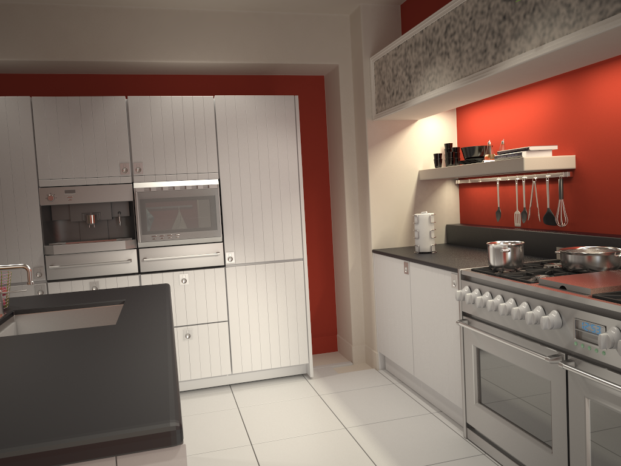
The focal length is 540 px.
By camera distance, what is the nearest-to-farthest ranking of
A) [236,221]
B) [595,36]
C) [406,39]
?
[595,36] < [406,39] < [236,221]

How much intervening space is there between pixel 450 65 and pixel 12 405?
2.85 m

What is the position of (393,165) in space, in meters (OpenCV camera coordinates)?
(0.69, -0.54, 4.48)

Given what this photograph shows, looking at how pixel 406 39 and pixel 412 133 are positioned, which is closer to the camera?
pixel 406 39

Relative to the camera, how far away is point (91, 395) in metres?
1.32

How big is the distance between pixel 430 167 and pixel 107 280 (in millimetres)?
2737

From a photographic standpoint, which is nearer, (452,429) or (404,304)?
(452,429)

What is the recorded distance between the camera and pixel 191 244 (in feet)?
13.3

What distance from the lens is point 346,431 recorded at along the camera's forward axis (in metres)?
3.38

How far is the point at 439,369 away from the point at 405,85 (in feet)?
6.43

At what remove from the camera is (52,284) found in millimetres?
3798

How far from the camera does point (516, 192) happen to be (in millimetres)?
3817

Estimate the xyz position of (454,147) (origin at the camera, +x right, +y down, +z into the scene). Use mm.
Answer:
(1236, -710, 4617)

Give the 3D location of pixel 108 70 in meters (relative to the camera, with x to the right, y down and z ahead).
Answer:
(-1.65, -1.30, 4.39)

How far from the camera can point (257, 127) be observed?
4.13 meters

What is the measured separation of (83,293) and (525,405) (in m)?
2.34

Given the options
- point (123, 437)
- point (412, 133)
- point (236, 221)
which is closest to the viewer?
point (123, 437)

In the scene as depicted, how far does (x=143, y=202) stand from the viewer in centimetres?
391

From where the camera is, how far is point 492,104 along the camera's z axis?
410cm

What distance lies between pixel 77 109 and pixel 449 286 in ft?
9.22

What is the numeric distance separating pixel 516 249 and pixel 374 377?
1.88 m

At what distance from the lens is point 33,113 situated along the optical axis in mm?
3754
